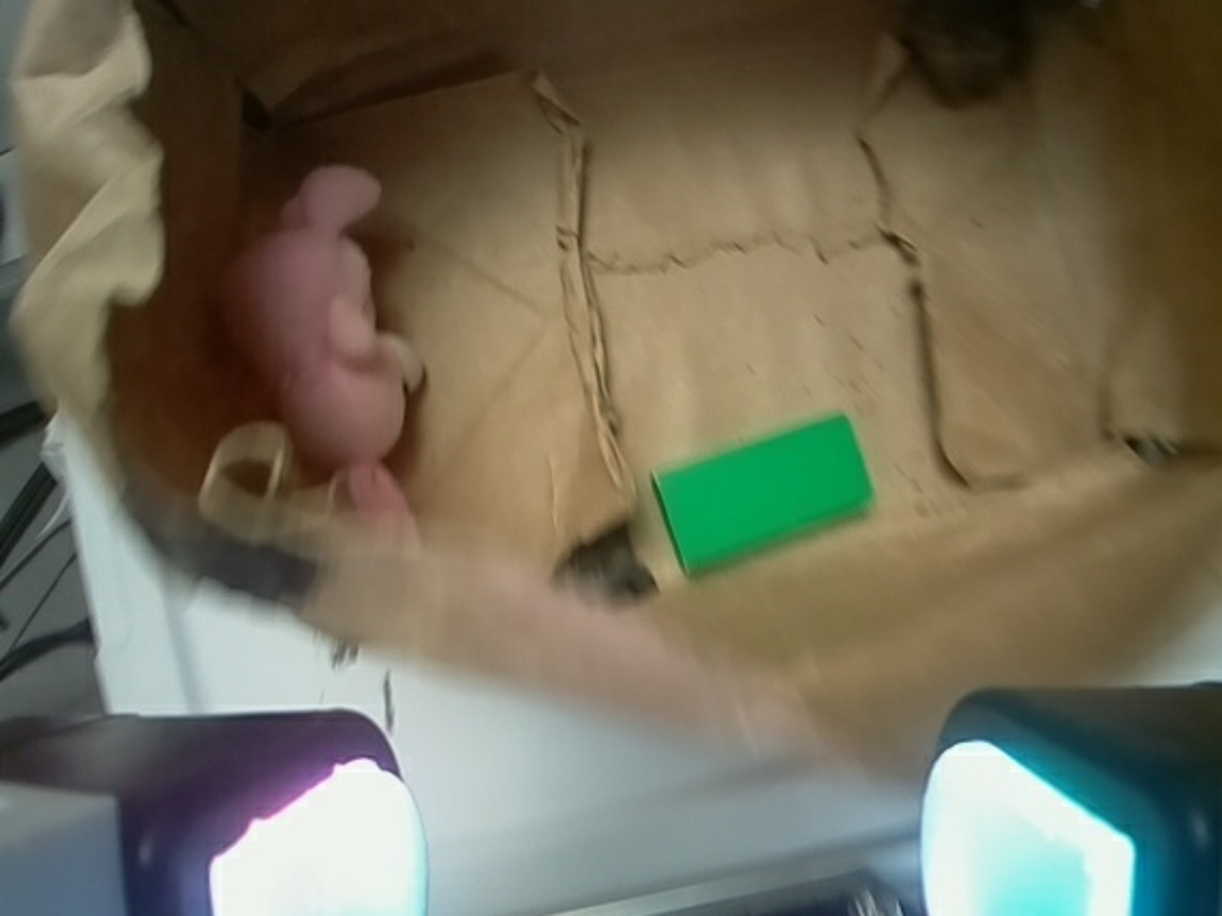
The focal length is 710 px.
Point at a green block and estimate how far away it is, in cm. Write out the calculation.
Location: (792, 482)
Edges: (669, 525), (864, 460)
Apparent span = sqrt((864 - 669)^2 + (525 - 460)^2) = 206 px
True span ≈ 6.2 cm
Depth = focal length * true span / apparent span = 710 * 6.2 / 206 = 21.4 cm
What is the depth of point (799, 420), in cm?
21.6
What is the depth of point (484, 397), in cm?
21.3
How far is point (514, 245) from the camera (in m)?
0.218
